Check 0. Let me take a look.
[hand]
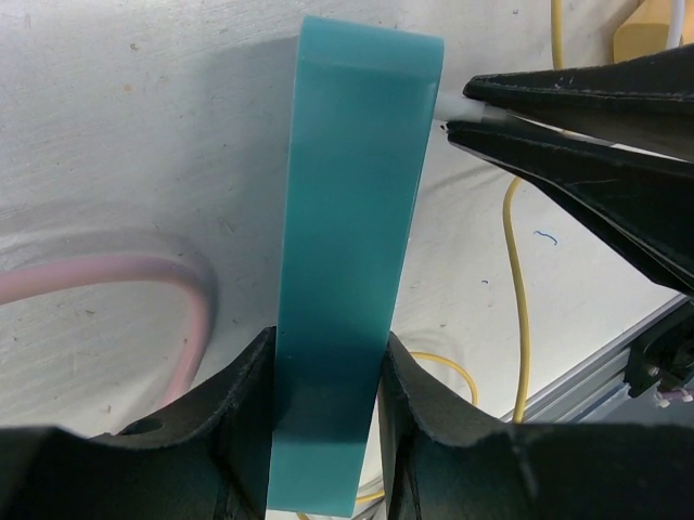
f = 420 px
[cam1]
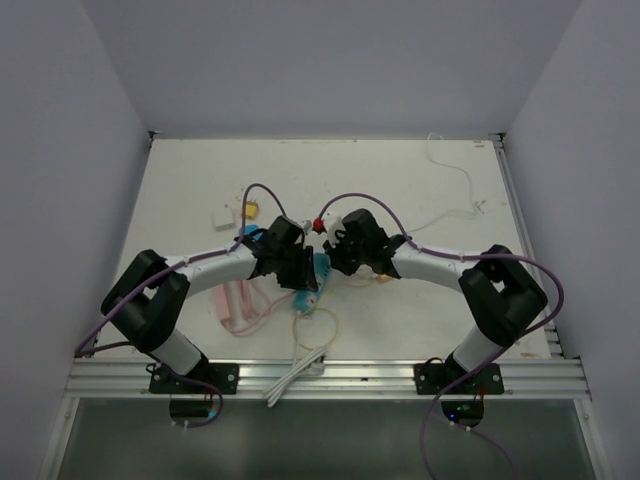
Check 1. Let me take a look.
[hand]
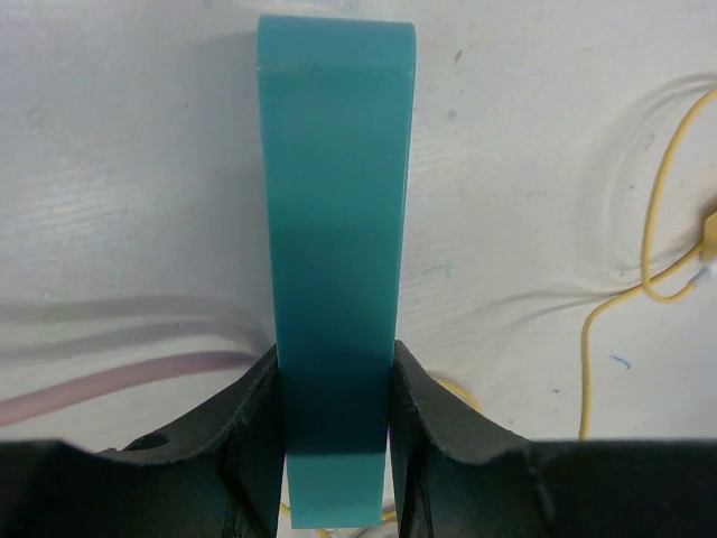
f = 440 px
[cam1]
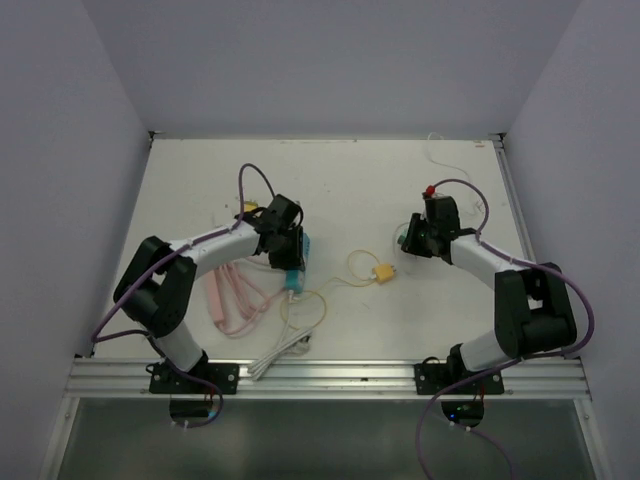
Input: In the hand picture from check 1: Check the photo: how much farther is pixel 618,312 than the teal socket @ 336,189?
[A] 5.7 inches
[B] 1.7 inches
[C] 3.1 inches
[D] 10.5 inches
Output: A
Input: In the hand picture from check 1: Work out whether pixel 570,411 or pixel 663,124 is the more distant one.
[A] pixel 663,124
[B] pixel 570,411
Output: B
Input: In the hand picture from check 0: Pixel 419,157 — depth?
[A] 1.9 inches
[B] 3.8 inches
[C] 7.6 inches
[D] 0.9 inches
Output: B
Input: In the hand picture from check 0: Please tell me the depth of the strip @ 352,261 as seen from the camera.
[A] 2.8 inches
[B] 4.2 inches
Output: B
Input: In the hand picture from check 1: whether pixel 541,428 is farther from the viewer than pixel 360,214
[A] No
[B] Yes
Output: B
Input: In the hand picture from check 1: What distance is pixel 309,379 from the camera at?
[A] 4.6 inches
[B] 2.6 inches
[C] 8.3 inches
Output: A
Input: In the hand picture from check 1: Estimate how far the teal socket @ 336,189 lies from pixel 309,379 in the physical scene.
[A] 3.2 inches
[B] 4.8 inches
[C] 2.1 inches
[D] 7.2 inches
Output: C
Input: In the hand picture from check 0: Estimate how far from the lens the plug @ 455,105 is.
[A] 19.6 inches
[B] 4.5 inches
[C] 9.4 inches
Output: B
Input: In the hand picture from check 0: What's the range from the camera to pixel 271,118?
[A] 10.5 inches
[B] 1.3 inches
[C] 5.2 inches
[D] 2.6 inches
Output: C
